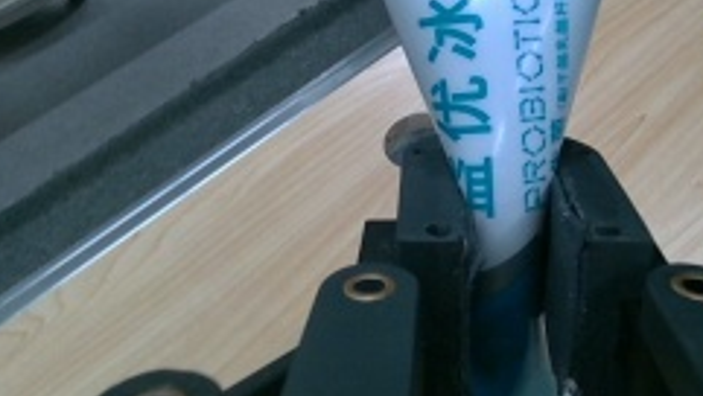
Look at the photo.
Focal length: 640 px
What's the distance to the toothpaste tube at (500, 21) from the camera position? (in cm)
7.2 cm
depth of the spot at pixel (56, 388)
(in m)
0.388 m
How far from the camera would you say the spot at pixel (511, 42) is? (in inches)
2.9 in
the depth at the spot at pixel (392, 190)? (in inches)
15.9 in
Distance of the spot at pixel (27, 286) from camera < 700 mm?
no
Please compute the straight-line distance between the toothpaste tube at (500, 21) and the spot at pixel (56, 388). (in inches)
15.2 in
